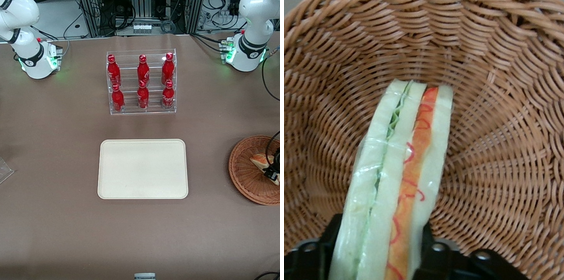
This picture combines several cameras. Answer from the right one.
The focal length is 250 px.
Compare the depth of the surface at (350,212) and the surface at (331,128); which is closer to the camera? The surface at (350,212)
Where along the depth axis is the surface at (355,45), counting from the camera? 0.182 m
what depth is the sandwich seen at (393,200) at 0.130 m
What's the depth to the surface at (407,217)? 0.130 m
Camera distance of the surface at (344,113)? 0.207 m
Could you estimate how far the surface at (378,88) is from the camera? 0.200 m
